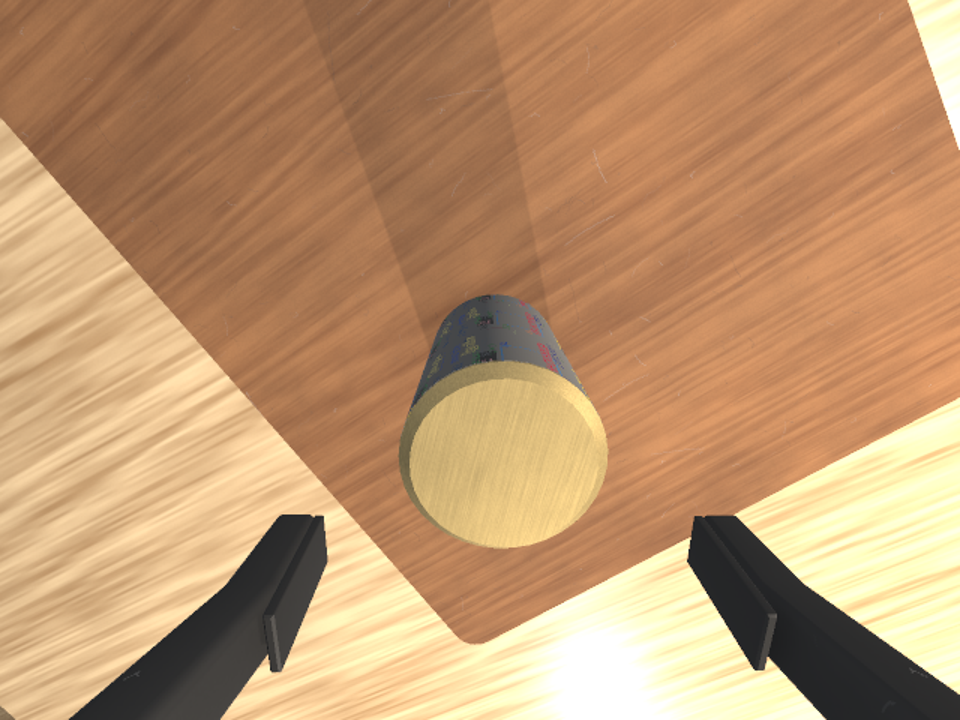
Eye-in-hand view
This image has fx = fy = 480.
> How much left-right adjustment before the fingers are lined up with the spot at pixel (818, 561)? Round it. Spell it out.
Right by eight inches.
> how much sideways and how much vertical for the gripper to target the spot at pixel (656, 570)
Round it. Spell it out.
Right by four inches / down by five inches.
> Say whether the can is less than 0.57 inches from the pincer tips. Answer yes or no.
No.
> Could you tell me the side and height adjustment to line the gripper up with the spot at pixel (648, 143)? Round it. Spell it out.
Right by three inches / up by four inches.
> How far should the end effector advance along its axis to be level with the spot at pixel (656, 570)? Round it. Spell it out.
Six inches.
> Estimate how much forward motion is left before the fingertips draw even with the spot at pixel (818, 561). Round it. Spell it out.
Six inches.
